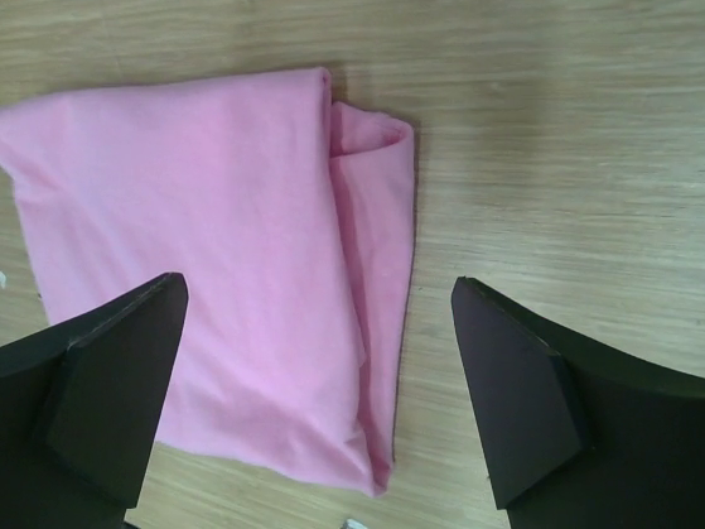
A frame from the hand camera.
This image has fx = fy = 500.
[request] Figure out whether the pink cloth @ (254,187) lies left or right of the hand.
[reply] left
[request] Along the gripper's pointing direction, would the pink cloth @ (254,187) lie beyond a 200 mm advance?
[reply] no
